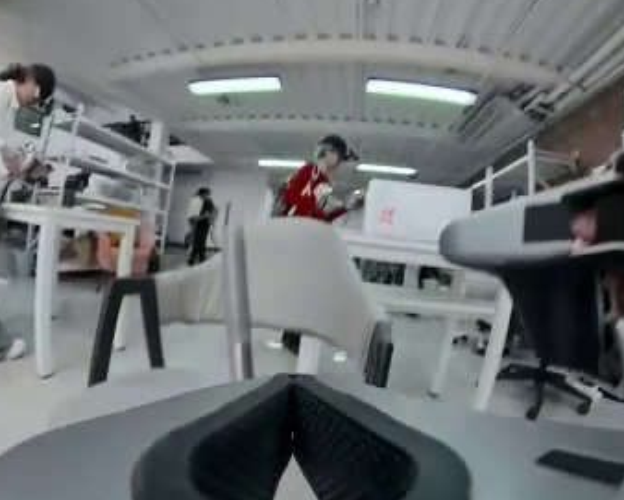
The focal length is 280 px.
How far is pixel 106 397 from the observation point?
360 millimetres

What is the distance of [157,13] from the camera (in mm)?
2052

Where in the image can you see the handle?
(239, 303)

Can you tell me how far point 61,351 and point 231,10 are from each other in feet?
9.982

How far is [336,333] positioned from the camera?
1.835ft

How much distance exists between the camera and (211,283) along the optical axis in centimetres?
61.9

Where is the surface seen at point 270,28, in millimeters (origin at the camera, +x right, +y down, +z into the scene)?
(-384, -2224, 2312)

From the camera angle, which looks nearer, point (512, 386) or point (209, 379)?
point (209, 379)

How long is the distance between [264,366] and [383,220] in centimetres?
111.9

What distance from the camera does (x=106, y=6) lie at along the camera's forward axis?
5.991 feet

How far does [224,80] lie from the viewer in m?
3.032

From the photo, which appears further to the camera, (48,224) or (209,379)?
(48,224)

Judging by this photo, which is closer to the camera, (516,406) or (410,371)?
(516,406)

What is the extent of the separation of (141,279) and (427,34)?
297.7 cm

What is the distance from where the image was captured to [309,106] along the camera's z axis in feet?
12.509

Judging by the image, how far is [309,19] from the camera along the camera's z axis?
2.153 metres

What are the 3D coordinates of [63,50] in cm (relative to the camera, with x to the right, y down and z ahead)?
(-331.5, -270.0, 240.8)

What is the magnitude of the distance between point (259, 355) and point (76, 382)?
1089mm
